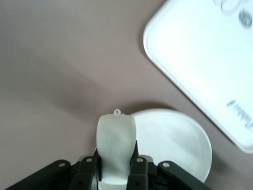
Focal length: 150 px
camera depth of the spot at pixel (133,123) (millimeters): 138
the pale bun at (116,136) depth (from camera) (millimeters): 126
dist the pale bun at (116,136) to the spot at pixel (94,59) (millimeters): 130
measured depth of the spot at pixel (66,19) (millimeters): 200
the spot at pixel (223,40) z distance from camera (millimeters): 225
direct distance the spot at pixel (137,46)–the spot at pixel (34,103) (millimeters): 172
the spot at pixel (94,59) distance to camera (millimeters): 216
measured depth of the spot at pixel (34,103) (millimeters): 224
